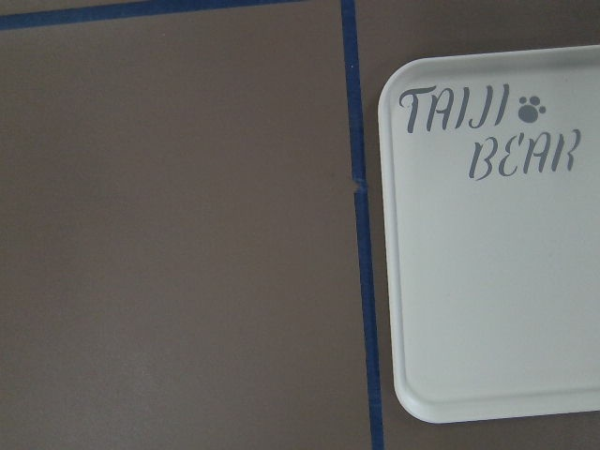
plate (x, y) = (498, 282)
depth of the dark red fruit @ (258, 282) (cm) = Not in view
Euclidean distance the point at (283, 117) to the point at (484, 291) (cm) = 19.7
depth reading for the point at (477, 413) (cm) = 33.7
